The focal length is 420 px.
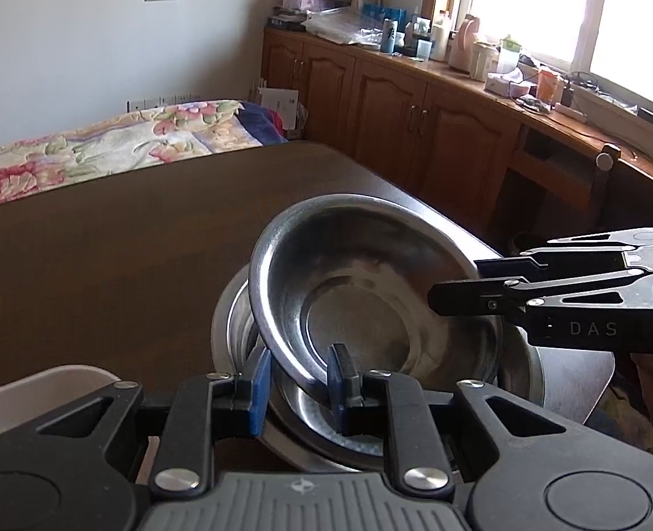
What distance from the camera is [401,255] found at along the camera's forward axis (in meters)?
0.23

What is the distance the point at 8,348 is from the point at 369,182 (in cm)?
41.1

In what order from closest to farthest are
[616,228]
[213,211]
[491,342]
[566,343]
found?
[566,343]
[491,342]
[213,211]
[616,228]

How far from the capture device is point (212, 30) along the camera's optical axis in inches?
73.41

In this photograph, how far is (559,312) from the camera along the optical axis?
15.4cm

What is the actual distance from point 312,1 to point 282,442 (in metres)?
2.14

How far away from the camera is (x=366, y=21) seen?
67.83 inches

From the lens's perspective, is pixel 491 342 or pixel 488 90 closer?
pixel 491 342

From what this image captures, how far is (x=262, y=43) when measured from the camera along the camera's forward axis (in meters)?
2.08

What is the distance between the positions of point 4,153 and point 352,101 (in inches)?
52.92

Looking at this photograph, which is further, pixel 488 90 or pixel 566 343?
pixel 488 90

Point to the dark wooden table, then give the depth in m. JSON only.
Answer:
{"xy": [46, 274], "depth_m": 0.280}

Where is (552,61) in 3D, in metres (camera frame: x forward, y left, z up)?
(1.396, -0.925, 0.815)

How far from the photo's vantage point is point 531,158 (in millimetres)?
1146

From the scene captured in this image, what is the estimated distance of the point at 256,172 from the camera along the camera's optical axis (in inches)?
18.41

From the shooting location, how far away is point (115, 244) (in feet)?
1.06

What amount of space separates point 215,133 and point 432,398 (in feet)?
4.06

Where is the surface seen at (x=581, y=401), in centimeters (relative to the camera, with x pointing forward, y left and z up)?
(26.3, -19.1, -10.0)
